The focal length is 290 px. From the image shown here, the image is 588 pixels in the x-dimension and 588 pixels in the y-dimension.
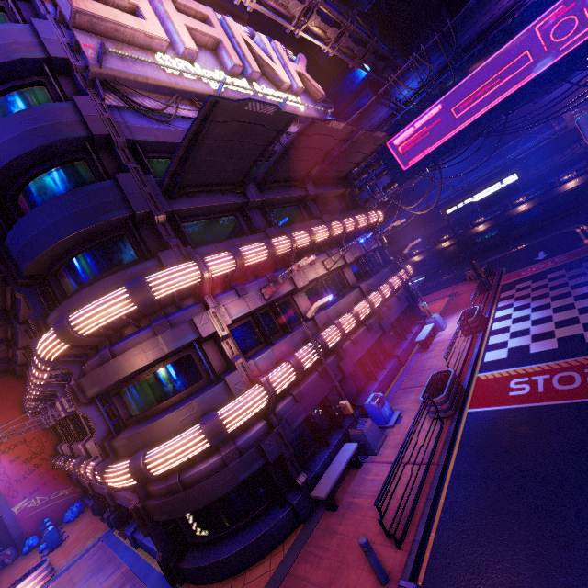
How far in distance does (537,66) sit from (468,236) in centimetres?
2777

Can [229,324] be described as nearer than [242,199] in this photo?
Yes

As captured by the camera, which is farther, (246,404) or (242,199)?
(242,199)

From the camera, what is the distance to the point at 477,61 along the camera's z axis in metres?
18.9

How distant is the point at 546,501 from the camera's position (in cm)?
675

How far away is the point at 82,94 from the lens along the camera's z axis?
10445 millimetres

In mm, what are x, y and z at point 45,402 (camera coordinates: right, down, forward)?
(-15784, 6914, 18672)

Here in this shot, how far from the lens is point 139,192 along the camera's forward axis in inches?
396

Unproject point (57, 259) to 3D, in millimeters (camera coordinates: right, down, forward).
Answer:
(-7940, -1156, 9867)

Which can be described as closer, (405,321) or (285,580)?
(285,580)

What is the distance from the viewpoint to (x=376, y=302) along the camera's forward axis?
16.5 metres

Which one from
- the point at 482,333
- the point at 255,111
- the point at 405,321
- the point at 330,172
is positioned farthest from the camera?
the point at 405,321

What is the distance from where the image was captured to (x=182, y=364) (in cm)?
1008

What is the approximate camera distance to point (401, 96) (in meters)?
21.0

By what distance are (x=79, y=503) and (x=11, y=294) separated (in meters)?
20.4

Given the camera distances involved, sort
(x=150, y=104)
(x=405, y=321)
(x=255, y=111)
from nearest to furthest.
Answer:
(x=255, y=111) < (x=150, y=104) < (x=405, y=321)

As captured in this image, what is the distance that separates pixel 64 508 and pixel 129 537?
581 inches

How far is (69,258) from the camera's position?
9.87m

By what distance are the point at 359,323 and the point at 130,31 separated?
15749 mm

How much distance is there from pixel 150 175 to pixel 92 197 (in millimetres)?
2157

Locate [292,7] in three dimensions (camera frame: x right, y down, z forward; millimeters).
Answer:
(-92, -19119, 19641)

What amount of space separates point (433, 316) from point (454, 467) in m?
12.5

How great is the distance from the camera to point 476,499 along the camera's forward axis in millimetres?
7648
